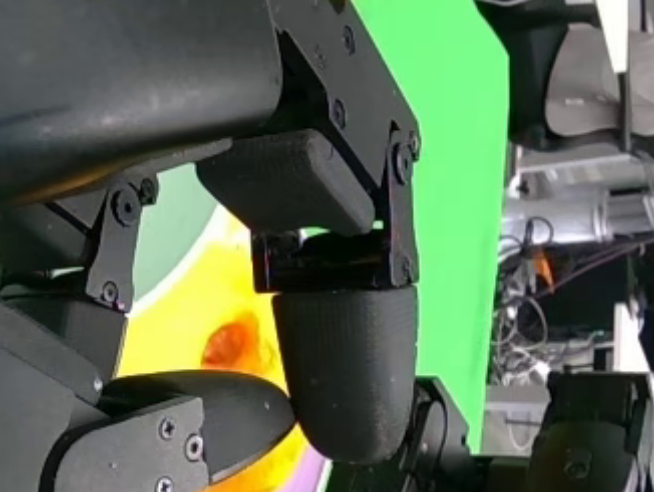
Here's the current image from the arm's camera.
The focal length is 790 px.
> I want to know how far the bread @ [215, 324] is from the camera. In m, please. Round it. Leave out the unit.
0.31
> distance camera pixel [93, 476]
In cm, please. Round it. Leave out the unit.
10
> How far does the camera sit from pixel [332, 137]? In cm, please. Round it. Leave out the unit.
13
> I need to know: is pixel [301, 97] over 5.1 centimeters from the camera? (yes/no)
Yes.
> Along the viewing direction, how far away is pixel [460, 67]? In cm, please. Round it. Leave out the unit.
73
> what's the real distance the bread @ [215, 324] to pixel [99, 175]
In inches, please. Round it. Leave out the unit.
10
